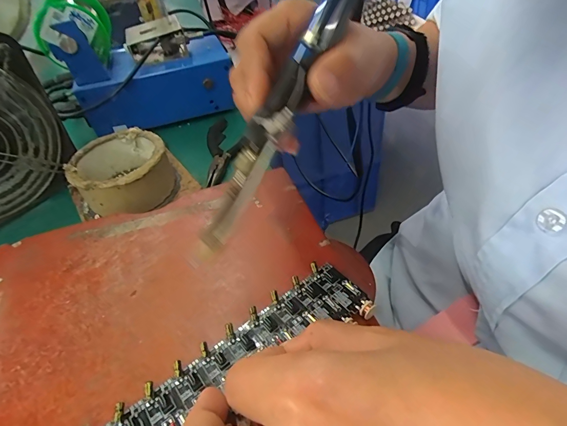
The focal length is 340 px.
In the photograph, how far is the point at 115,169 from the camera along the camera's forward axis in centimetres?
36.3

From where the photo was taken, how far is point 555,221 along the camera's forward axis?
166 millimetres

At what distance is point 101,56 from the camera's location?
39.0 cm

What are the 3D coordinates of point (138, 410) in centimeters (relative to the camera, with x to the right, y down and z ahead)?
(-7.0, 9.6, 16.6)

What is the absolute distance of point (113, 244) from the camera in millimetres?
250

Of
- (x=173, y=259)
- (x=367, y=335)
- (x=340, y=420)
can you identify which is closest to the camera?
(x=340, y=420)

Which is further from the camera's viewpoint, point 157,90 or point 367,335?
point 157,90

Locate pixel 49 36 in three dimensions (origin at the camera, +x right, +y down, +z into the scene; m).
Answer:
(-0.238, -0.179, 0.348)

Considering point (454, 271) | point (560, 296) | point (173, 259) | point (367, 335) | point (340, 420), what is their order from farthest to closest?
point (454, 271)
point (173, 259)
point (560, 296)
point (367, 335)
point (340, 420)

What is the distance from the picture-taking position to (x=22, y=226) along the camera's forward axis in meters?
0.339

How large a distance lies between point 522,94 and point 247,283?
0.619 ft

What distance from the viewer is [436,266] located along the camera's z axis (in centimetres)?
30.5

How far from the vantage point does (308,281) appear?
21.1 cm

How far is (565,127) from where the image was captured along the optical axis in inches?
6.71

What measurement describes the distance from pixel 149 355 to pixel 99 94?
0.304m

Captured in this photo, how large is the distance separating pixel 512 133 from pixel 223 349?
195 millimetres

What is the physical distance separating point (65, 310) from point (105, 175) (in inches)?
7.17

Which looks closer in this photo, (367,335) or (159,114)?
(367,335)

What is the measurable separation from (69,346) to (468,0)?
1.058 feet

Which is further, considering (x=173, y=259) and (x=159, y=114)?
(x=159, y=114)

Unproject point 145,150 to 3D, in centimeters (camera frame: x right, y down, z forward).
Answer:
(-14.5, -6.5, 35.9)

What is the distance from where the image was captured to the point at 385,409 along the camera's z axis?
0.097 metres
